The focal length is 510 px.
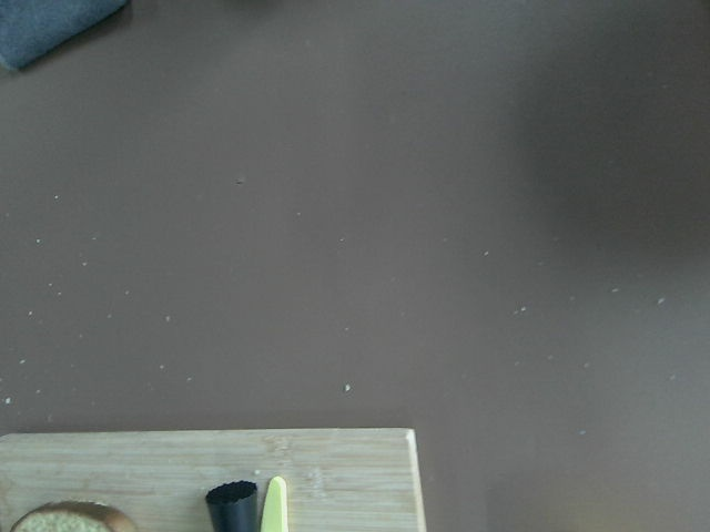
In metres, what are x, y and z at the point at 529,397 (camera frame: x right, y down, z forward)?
(0.105, 0.081, 0.311)

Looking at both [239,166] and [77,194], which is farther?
[77,194]

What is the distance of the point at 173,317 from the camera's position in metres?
0.378

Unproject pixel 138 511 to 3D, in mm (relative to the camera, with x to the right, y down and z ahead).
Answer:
(-156, 177, 365)

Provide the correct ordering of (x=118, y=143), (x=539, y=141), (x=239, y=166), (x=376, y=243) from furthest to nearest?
(x=118, y=143) > (x=239, y=166) > (x=376, y=243) > (x=539, y=141)

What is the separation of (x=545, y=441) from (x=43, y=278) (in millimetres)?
389

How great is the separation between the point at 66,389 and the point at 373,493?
257 mm

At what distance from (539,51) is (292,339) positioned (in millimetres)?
241

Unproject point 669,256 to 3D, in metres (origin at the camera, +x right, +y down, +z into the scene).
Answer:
(0.177, -0.004, 0.290)

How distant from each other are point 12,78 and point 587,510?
527 mm

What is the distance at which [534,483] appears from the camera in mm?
310

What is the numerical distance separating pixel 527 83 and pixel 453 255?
11.3 cm

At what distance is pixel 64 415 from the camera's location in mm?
404

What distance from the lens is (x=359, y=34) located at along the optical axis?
33.9 cm

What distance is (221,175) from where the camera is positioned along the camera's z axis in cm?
36.7

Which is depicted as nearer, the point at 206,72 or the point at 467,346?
the point at 467,346

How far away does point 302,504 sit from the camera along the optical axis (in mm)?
332

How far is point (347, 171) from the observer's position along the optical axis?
13.44 inches

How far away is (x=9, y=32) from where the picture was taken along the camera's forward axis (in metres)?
0.397

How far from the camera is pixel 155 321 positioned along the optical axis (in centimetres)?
38.2

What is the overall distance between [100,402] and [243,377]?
125 millimetres

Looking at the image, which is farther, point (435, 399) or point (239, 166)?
point (239, 166)

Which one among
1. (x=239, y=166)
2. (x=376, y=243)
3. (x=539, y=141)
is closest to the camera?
(x=539, y=141)
